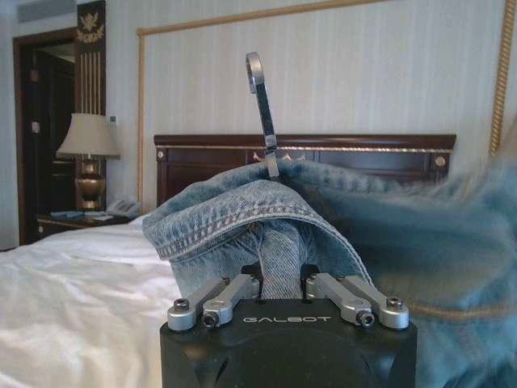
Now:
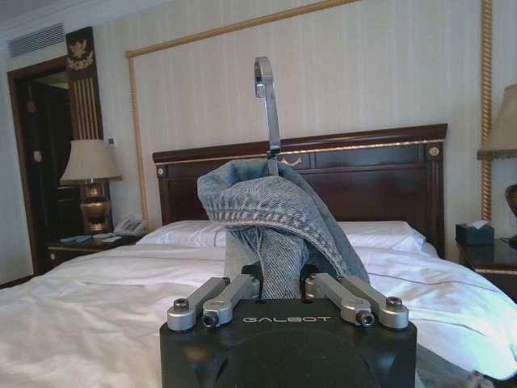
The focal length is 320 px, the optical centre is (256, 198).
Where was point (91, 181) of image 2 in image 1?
[88, 157]
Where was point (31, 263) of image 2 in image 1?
[18, 233]
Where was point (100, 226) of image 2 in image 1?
[93, 204]
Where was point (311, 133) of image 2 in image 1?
[317, 131]
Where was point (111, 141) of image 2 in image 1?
[112, 118]
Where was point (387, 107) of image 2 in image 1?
[397, 112]
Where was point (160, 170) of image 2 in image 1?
[160, 153]
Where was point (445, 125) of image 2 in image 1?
[453, 136]
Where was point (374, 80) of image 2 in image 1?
[387, 84]
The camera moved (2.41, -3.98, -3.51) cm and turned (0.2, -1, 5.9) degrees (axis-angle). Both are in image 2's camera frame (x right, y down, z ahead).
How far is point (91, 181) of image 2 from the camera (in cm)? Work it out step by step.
In image 1: (88, 157)
Lens distortion: small
With the camera's turn undone = (88, 157) rotated by (-0.2, 1, -5.9) degrees = (92, 176)
Shift in y = 176 - 181 = -5 px, too small to triangulate
Depth ~ 246.0 cm
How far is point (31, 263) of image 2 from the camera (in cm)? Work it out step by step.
In image 1: (18, 233)
Lens distortion: small
With the camera's turn undone = (18, 233) rotated by (-0.2, 1, -5.9) degrees = (31, 257)
Shift in y = 257 - 263 = -6 px, too small to triangulate
Depth ~ 327.2 cm
